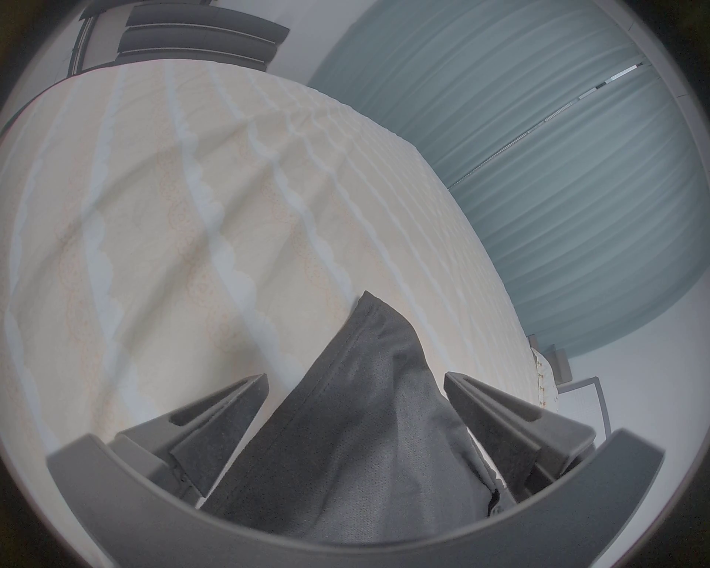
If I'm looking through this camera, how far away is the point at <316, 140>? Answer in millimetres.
The camera is 230 millimetres from the point at <316, 140>.

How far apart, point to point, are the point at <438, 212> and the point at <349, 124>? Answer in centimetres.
It comes to 32.1 centimetres.

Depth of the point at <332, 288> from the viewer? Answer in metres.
Close to 0.146 metres.

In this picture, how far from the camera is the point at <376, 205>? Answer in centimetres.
I'd say 24.9 centimetres.

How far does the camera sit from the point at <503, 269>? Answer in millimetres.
That's 1128 millimetres.

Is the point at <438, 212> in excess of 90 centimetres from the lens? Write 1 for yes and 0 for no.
0

